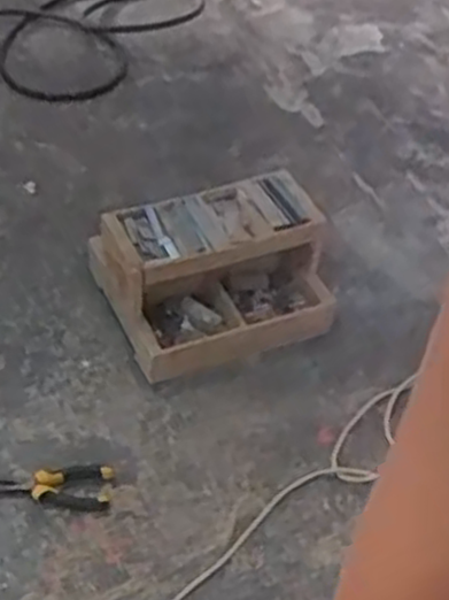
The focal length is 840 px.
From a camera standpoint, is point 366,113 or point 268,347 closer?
point 268,347

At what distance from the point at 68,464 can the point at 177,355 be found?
0.251 m

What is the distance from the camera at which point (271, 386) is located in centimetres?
142.6

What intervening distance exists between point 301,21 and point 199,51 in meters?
0.363

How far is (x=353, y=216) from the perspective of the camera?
1.809 m

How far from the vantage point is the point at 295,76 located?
214.9 centimetres

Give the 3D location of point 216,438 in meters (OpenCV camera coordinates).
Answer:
(-0.012, 0.220, 1.331)

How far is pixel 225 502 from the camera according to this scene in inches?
48.99

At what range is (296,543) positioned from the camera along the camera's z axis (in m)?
1.206

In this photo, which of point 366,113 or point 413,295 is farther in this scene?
point 366,113

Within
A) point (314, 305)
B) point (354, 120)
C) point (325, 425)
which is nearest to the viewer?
point (325, 425)

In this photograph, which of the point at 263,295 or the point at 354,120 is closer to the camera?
the point at 263,295

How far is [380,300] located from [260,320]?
0.265 m

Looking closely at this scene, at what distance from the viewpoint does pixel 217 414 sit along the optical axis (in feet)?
4.467

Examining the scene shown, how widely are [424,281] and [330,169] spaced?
0.404 meters

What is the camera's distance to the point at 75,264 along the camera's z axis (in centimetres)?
160.3

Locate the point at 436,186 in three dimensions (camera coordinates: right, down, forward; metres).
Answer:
(0.437, -0.222, 1.894)

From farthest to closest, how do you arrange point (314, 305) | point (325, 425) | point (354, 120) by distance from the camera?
point (354, 120) > point (314, 305) > point (325, 425)

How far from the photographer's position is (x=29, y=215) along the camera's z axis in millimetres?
1707

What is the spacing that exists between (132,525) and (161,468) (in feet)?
0.366

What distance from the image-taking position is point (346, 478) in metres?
1.294

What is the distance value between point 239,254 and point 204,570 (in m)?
0.531

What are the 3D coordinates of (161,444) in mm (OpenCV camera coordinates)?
(-97, 224, 1298)
